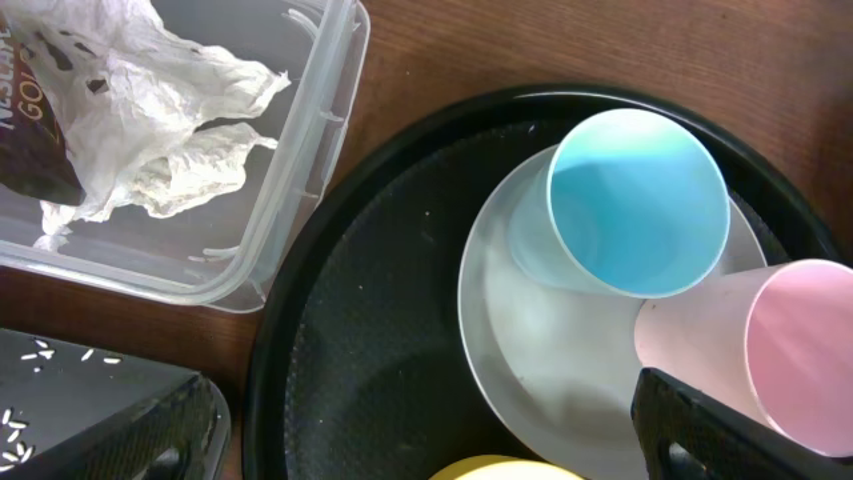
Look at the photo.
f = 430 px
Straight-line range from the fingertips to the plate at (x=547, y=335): 16.7 centimeters.
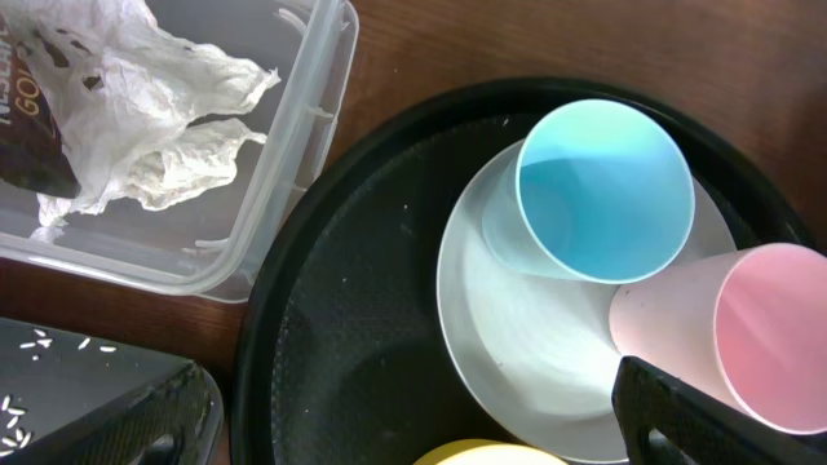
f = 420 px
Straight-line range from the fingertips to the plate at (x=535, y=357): 16.9 centimeters.
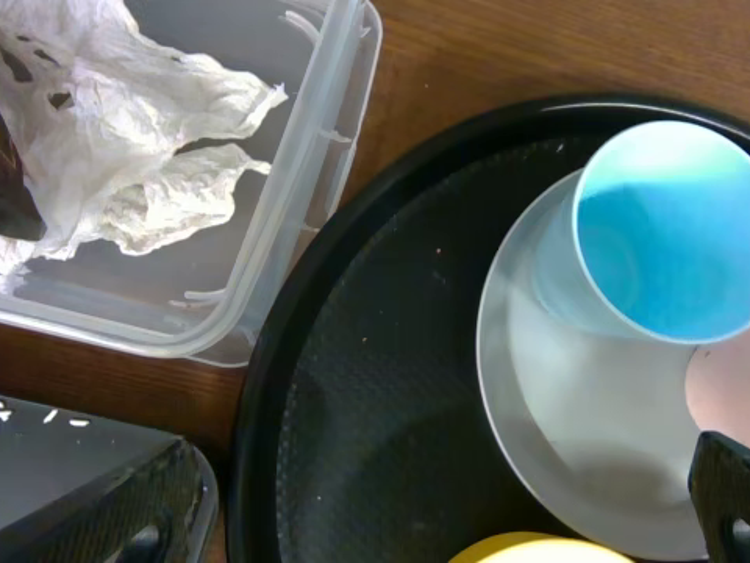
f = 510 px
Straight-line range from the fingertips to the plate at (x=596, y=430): 16.9 centimeters.
